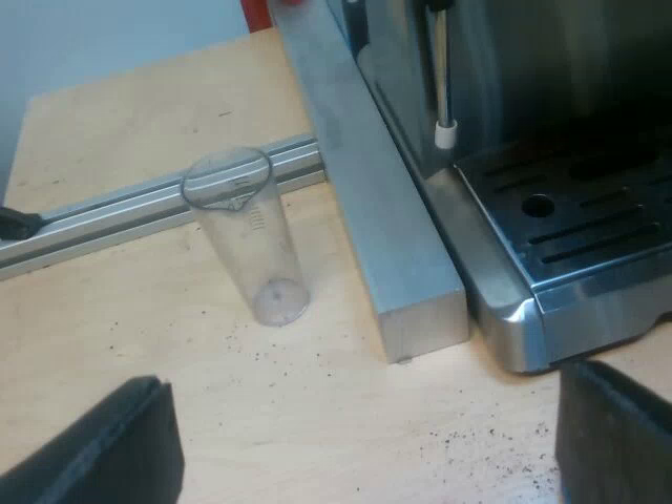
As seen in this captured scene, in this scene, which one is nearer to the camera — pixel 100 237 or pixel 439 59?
pixel 439 59

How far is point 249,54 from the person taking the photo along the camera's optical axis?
0.659 m

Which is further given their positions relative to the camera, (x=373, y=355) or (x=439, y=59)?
(x=373, y=355)

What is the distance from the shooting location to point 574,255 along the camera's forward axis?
341 mm

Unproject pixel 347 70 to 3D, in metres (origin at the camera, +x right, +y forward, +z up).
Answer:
(0.002, 0.515, 0.159)

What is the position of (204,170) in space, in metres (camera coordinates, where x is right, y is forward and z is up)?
(-0.080, 0.366, 0.056)

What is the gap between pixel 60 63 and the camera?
2.448 ft

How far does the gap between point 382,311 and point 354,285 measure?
8.2cm

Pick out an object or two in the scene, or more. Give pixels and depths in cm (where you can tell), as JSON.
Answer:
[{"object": "aluminium rail", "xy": [137, 204], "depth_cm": 49.3}, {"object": "clear measuring glass", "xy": [247, 236]}, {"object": "grey metal bar", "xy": [379, 200], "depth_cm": 40.4}, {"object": "espresso machine", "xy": [546, 137], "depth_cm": 40.3}]

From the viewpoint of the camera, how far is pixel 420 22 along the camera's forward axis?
34.0cm

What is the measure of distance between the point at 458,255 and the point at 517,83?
0.108 metres

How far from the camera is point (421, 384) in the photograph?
1.208 ft

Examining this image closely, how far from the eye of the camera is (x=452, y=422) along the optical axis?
34.9 centimetres

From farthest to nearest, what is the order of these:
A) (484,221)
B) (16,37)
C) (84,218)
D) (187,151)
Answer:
1. (16,37)
2. (187,151)
3. (84,218)
4. (484,221)

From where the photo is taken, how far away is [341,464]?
34.3 centimetres

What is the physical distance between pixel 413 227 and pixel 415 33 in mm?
109

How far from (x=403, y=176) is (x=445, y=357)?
12.0 centimetres

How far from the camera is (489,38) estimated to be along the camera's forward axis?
0.350 meters
